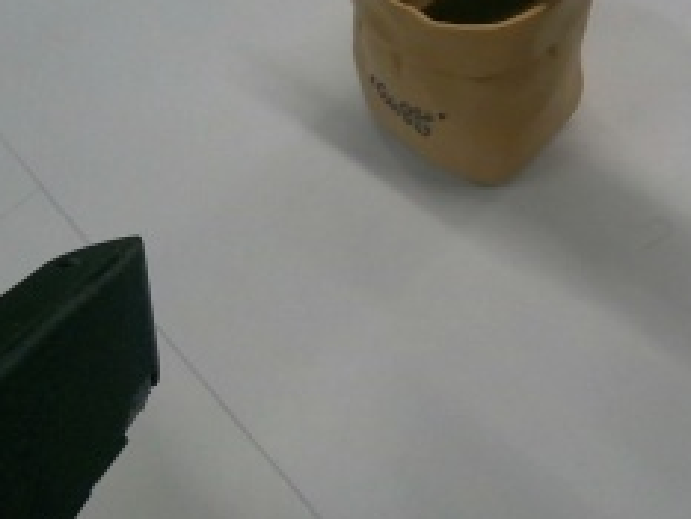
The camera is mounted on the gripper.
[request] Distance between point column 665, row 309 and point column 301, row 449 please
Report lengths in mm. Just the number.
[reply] 125
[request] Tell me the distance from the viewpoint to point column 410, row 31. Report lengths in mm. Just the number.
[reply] 184
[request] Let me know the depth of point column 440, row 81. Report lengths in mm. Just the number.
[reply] 194
